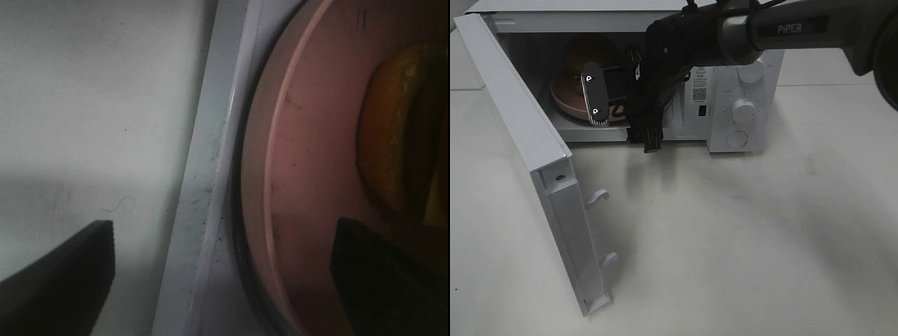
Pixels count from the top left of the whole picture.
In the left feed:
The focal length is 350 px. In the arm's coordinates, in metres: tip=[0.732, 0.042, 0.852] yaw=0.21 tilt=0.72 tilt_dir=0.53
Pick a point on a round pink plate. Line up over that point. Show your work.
Round pink plate: pixel (307, 175)
Where the gripper would land: (121, 196)
Gap right in the image ≈ 0.083 m
Gap up in the image ≈ 0.009 m
Image right, in the arm's axes = (cos(yaw), sin(yaw)) = (cos(0.21), sin(0.21)) = (0.978, 0.208)
Image up, in the arm's axes = (-sin(yaw), cos(yaw)) = (-0.208, 0.978)
Move = gap right · image right + gap up · image up = 0.083 · (0.978, 0.208) + 0.009 · (-0.208, 0.978) = (0.079, 0.026) m
New position = tip + move = (0.732, 0.042) + (0.079, 0.026) = (0.811, 0.068) m
Length of the move = √(0.079² + 0.026²) = 0.083 m
Lined up before the move (within 0.02 m)? 0.083 ≥ 0.02, so no
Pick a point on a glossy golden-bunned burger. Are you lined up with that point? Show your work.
Glossy golden-bunned burger: pixel (392, 139)
Where the gripper would land: (121, 196)
Gap right in the image ≈ 0.124 m
Gap up in the image ≈ 0.028 m
Image right, in the arm's axes = (cos(yaw), sin(yaw)) = (cos(0.21), sin(0.21)) = (0.978, 0.208)
Image up, in the arm's axes = (-sin(yaw), cos(yaw)) = (-0.208, 0.978)
Move = gap right · image right + gap up · image up = 0.124 · (0.978, 0.208) + 0.028 · (-0.208, 0.978) = (0.115, 0.053) m
New position = tip + move = (0.732, 0.042) + (0.115, 0.053) = (0.847, 0.095) m
Length of the move = √(0.115² + 0.053²) = 0.127 m
Lined up (within 0.02 m)? 0.127 ≥ 0.02, so no
